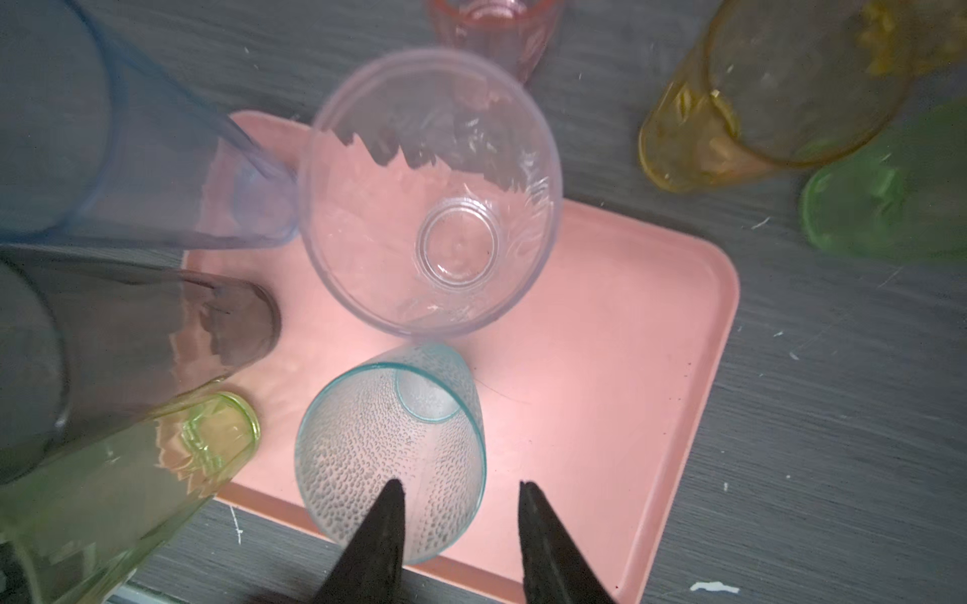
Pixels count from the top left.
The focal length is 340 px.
Operator: Do we move right or left to line up with the tray located at column 596, row 363?
Robot: right
Operator: How far does the hand need to go straight ahead to be even with the tray located at column 596, row 363 in millimeters?
Robot: 135
